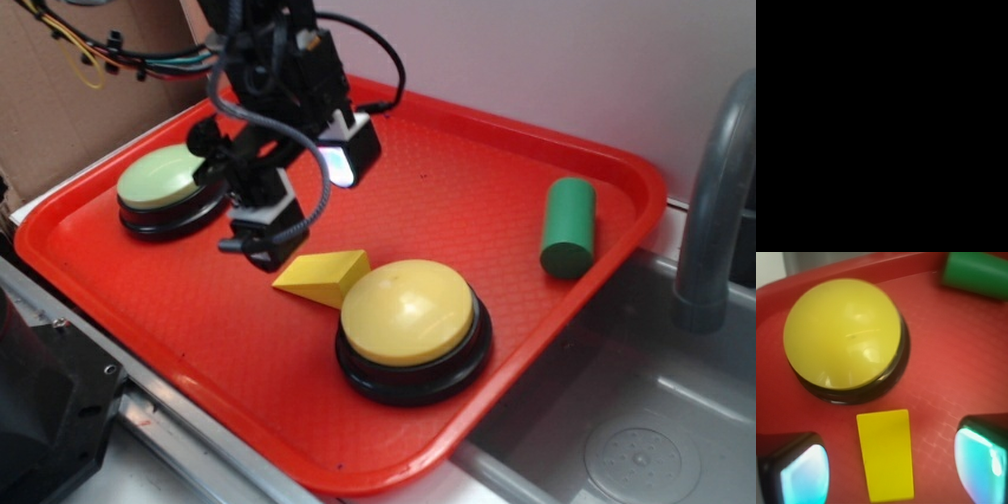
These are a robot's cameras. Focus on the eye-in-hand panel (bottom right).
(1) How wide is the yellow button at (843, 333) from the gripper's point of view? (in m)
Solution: 0.068 metres
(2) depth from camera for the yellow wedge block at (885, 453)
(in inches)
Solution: 4.1 inches
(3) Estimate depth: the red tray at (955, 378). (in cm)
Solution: 13.0 centimetres
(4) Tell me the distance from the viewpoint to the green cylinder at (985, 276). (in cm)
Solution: 12.0 centimetres
